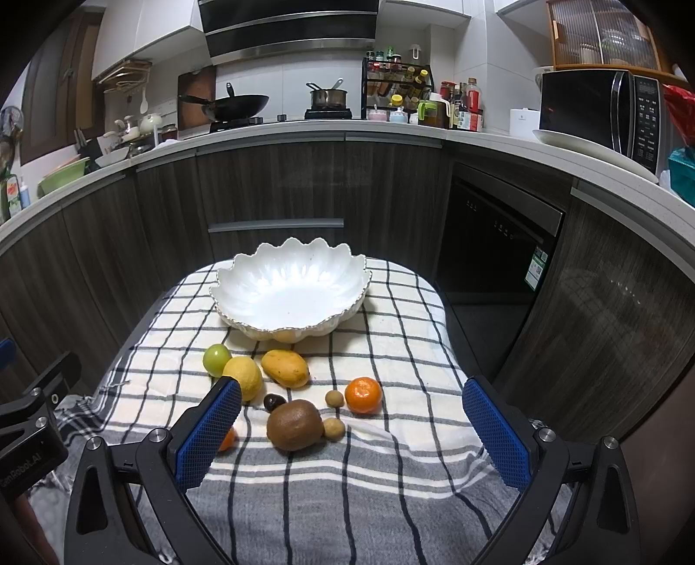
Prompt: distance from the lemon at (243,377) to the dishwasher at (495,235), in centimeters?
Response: Roughly 65.0 cm.

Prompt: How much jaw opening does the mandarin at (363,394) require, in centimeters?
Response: The mandarin at (363,394): about 4.6 cm.

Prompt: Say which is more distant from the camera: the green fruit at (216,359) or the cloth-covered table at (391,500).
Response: The green fruit is the farther one.

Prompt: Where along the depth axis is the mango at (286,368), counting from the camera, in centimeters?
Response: I'd estimate 33.2 cm.

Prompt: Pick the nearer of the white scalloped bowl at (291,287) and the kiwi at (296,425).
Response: I'd say the kiwi.

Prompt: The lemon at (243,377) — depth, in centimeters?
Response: 29.8 cm from the camera.

